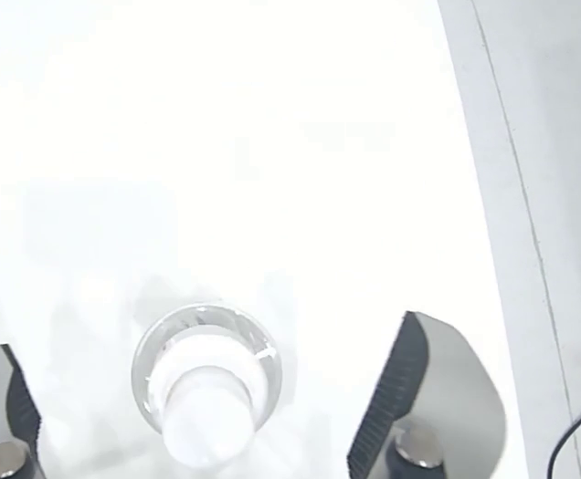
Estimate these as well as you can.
the table @ (16, 104) z distance from camera - 187 millimeters
the surface at (97, 207) depth estimate - 191 millimeters
the table @ (16, 104) ↔ the surface at (139, 422) distance - 154 millimeters
the surface at (491, 142) observed depth - 981 millimeters
the surface at (139, 422) z-depth - 187 millimeters
the surface at (216, 276) depth value - 199 millimeters
estimated depth of the surface at (527, 199) - 982 millimeters
farther from viewpoint the surface at (505, 226) vs the surface at (326, 465) - the surface at (505, 226)
